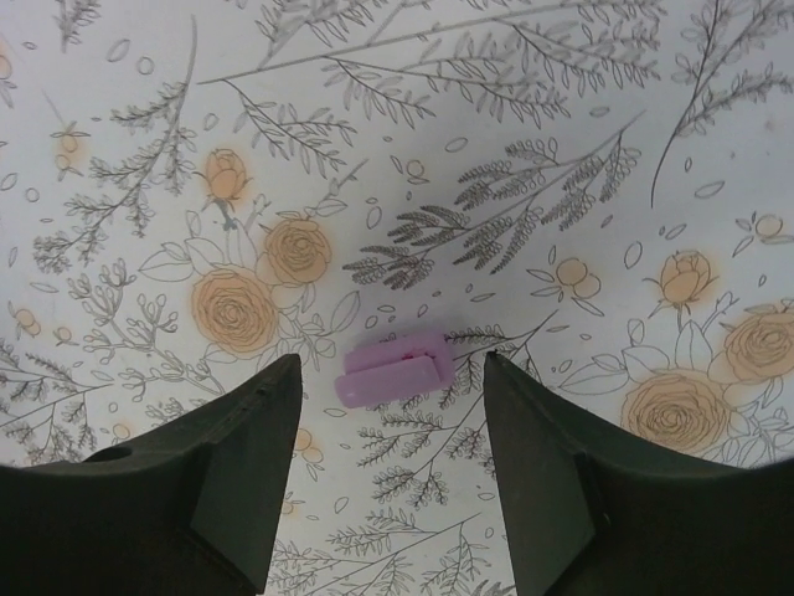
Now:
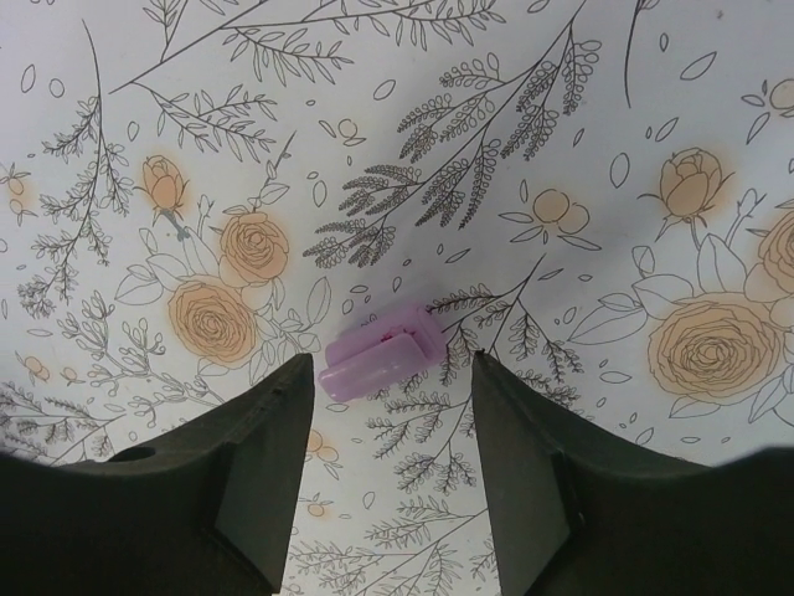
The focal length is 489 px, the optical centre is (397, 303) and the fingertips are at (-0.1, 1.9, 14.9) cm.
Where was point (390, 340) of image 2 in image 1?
[411, 360]
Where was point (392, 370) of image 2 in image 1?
[404, 387]
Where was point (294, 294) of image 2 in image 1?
[323, 301]
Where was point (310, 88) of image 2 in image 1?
[391, 127]
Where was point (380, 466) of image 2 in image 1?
[361, 473]
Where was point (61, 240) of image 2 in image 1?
[100, 203]
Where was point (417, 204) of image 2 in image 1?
[459, 246]
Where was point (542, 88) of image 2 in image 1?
[587, 176]
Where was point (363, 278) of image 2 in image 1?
[393, 300]
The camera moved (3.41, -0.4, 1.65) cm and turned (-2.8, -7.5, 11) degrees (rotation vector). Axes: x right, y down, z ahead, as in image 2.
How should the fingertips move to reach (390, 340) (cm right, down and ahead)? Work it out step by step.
In image 1: (411, 360)
Lens distortion: small
With the camera's turn undone = (411, 360) rotated by (2.8, 7.5, -11) degrees = (484, 327)
Parallax in x = 484 - 390 = 94 px
Pixels from centre = 484 - 397 = 87 px
Depth = (focal length * move right - pixels from centre * move ahead) / parallax = (489 * 3.41 - 87 * 1.65) / 94 = (1667.49 - 143.55) / 94 = 1523.94 / 94 = 16.2 cm
Right of the camera = (x - centre x) * depth / focal length = (390 - 397) * 16.2 / 489 = -0.2 cm
Down from the camera = (y - centre y) * depth / focal length = (340 - 303) * 16.2 / 489 = 1.2 cm
Offset = (right, down, depth) - fingertips = (-0.2, 1.2, 16.2) - (-0.1, 1.9, 14.9) = (-0.1, -0.7, 1.3) cm
Between the fingers? maybe
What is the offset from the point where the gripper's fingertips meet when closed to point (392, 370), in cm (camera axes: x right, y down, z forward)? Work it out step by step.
In image 1: (404, 387)
Lens distortion: small
With the camera's turn undone = (404, 387) rotated by (2.8, 7.5, -11) degrees = (482, 355)
Parallax in x = 482 - 392 = 90 px
Pixels from centre = 482 - 397 = 85 px
Depth = (focal length * move right - pixels from centre * move ahead) / parallax = (489 * 3.41 - 85 * 1.65) / 90 = (1667.49 - 140.25) / 90 = 1527.24 / 90 = 17.0 cm
Right of the camera = (x - centre x) * depth / focal length = (392 - 397) * 17.0 / 489 = -0.2 cm
Down from the camera = (y - centre y) * depth / focal length = (370 - 303) * 17.0 / 489 = 2.3 cm
Offset = (right, down, depth) - fingertips = (-0.2, 2.3, 17.0) - (-0.1, 1.9, 14.9) = (-0.1, 0.4, 2.1) cm
Between the fingers? no
